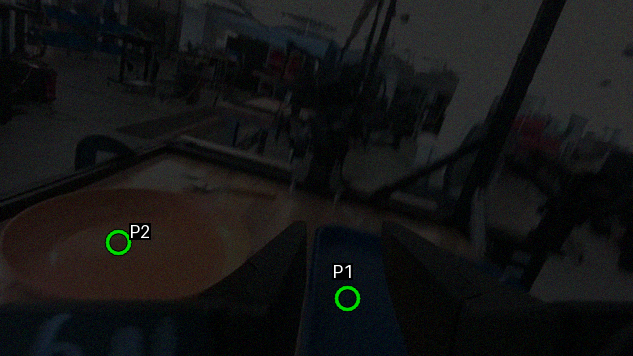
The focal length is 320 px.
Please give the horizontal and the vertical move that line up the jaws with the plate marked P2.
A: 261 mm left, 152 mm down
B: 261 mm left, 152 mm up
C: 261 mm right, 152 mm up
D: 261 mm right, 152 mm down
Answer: A
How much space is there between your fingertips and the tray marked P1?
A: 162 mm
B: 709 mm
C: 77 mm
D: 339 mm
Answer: D
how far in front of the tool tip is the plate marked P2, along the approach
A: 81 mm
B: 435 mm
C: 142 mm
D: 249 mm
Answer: D
